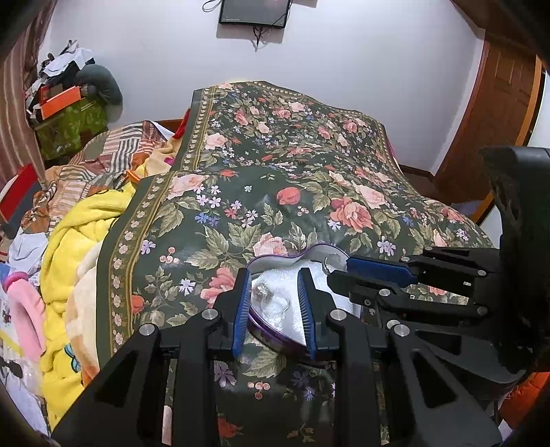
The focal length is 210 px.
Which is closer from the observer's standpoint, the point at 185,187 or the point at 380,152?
the point at 185,187

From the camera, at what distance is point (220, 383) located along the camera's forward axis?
110mm

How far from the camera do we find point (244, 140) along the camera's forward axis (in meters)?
0.491

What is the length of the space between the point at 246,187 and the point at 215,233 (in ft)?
0.254

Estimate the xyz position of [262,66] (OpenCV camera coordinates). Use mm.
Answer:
(-92, -1006, 1108)

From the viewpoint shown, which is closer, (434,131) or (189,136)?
(189,136)

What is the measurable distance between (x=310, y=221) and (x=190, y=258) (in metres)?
0.129

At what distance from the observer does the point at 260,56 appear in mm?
1048

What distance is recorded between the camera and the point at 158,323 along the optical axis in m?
0.135

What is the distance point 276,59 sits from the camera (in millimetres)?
1079

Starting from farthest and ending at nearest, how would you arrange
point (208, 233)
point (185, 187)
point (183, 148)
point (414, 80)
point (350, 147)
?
point (414, 80) → point (350, 147) → point (183, 148) → point (185, 187) → point (208, 233)

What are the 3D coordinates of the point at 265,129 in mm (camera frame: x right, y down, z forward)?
(-29, -260, 562)

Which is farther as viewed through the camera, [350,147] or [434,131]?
[434,131]

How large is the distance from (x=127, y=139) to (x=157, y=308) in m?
0.867

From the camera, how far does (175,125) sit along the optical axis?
751 mm

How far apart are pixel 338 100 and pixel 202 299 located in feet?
5.253

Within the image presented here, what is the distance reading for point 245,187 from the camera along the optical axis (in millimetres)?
256

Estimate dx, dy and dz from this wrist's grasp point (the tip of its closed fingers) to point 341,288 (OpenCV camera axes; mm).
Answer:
(46, 12, 6)

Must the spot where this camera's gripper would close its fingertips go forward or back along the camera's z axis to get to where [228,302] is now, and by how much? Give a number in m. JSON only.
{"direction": "back", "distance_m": 0.043}

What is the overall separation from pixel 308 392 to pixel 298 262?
11.2 cm

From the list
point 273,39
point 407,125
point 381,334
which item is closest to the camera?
point 381,334

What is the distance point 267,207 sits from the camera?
23.9 centimetres

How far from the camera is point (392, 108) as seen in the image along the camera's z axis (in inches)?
54.16

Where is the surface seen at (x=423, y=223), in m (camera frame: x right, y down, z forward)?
(0.223, 0.003, 0.265)

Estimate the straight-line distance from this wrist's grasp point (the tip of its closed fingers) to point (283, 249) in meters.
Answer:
0.081

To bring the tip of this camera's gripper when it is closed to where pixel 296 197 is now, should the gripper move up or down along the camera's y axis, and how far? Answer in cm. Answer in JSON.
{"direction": "up", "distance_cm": 6.2}

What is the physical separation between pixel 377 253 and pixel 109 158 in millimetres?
906
